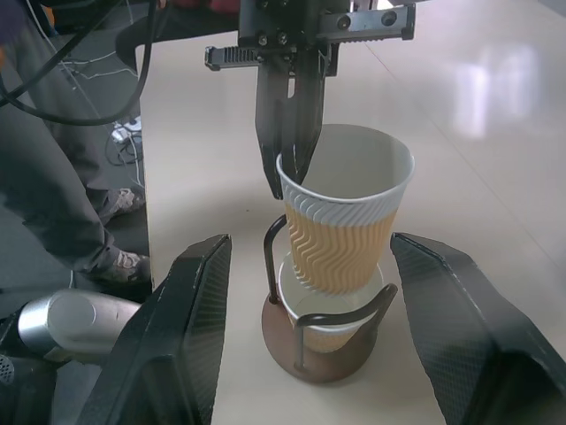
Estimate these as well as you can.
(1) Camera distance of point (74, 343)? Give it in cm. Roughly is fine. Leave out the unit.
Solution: 39
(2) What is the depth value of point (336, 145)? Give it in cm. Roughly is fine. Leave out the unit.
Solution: 20
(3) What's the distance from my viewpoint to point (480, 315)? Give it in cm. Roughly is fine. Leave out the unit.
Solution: 6
